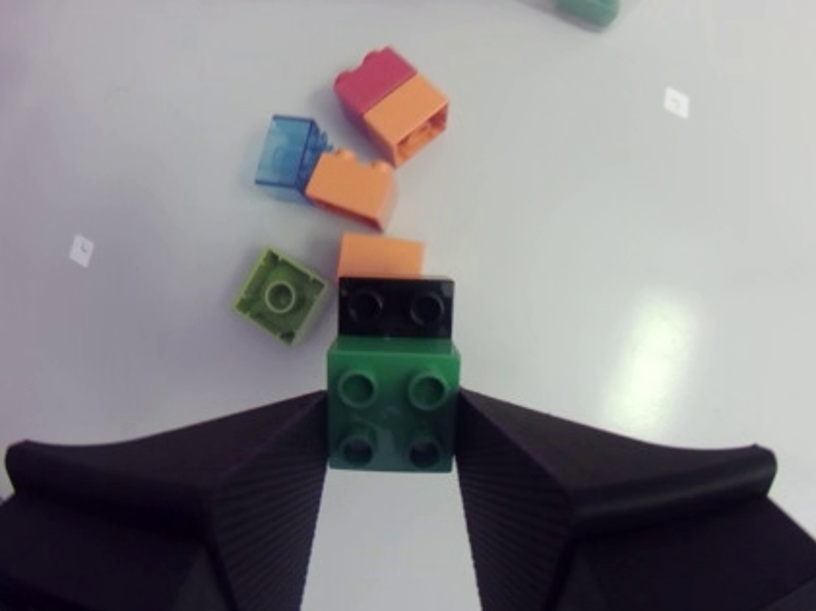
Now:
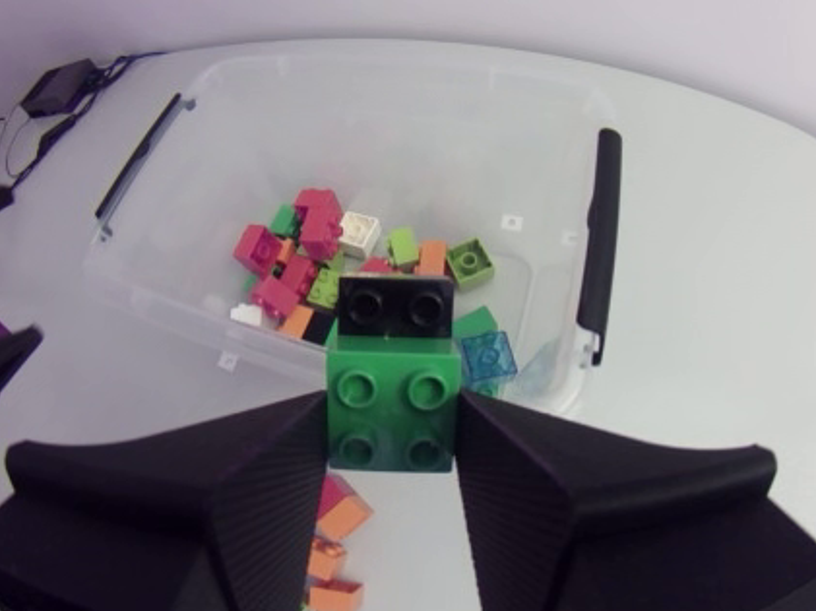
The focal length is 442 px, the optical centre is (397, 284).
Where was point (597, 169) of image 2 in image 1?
out of view
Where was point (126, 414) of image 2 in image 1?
[70, 66]
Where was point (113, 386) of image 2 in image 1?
[59, 43]
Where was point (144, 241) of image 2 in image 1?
out of view
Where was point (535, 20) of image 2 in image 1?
out of view
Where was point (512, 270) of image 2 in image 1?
out of view
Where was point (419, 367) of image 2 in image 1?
moved
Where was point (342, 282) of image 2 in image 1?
moved
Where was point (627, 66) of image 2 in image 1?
out of view
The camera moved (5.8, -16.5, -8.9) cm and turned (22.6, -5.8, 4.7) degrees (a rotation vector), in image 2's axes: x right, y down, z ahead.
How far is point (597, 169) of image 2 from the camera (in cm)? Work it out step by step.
Same point in image 1: out of view, so can't triangulate
Depth ~ 18.0 cm
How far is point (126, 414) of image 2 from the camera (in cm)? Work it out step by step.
Same point in image 1: (70, 66)
Lens distortion: too large to triangulate
Depth ~ 36.7 cm
